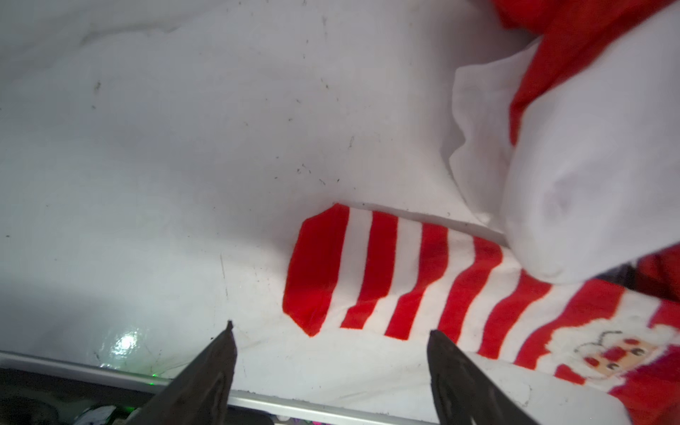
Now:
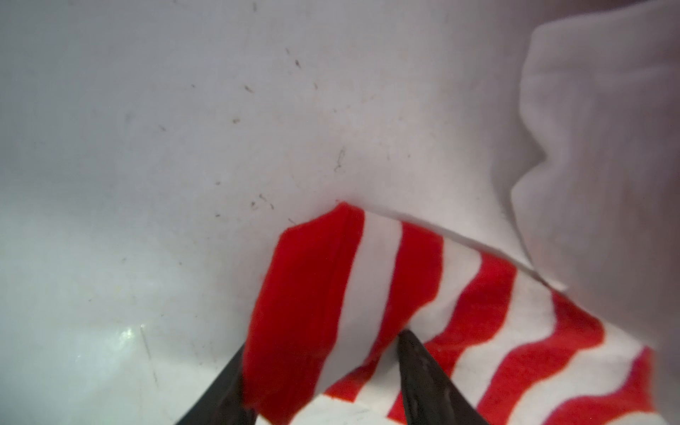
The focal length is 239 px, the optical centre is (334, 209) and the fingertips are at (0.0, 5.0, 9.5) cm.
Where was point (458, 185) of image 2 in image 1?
[421, 157]
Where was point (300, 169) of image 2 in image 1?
[327, 148]
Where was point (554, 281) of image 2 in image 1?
[481, 214]
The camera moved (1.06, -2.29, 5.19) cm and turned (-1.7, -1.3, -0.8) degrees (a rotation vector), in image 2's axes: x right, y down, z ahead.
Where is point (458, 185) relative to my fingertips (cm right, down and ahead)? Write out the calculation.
Match in image 1: (421, 157)
Lens distortion: small, but non-square pixels can throw off triangulation
Depth by eye ~ 7.9 cm
Right of the camera = (x - centre x) * depth / focal length = (458 - 334) * 7.9 / 239 = 4.1 cm
Down from the camera = (y - centre y) * depth / focal length = (185 - 209) * 7.9 / 239 = -0.8 cm
From the fingertips = (right, down, depth) - fingertips = (4.1, -0.8, 7.9) - (0.0, 5.0, 9.5) = (4.1, -5.8, -1.6) cm
Is that point where the fingertips would close? no
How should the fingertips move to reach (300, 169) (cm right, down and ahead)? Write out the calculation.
Match in image 1: (327, 148)
Lens distortion: small
With the camera's turn undone = (327, 148) rotated by (1.7, 1.3, 0.8) degrees = (333, 140)
Parallax in x = 333 - 300 = 33 px
Pixels from centre = 333 - 334 = -1 px
Depth = (focal length * move right - pixels from centre * move ahead) / parallax = (239 * 1.06 - (-1) * 5.19) / 33 = (253.34 - (-5.19)) / 33 = 258.53 / 33 = 7.8 cm
Right of the camera = (x - centre x) * depth / focal length = (300 - 334) * 7.8 / 239 = -1.1 cm
Down from the camera = (y - centre y) * depth / focal length = (169 - 209) * 7.8 / 239 = -1.3 cm
From the fingertips = (right, down, depth) - fingertips = (-1.1, -1.3, 7.8) - (0.0, 5.0, 9.5) = (-1.1, -6.3, -1.7) cm
Is that point where the fingertips would close? no
